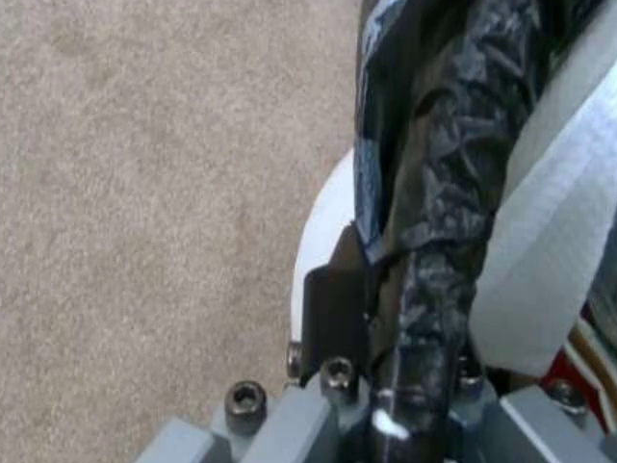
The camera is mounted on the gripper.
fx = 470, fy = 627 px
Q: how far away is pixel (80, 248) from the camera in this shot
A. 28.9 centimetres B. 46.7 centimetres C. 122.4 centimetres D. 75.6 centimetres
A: B
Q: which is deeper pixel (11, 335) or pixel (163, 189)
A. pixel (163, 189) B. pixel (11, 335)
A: A
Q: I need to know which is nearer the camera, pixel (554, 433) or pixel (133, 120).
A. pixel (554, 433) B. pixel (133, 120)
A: A
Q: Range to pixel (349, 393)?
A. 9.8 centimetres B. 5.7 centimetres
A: A
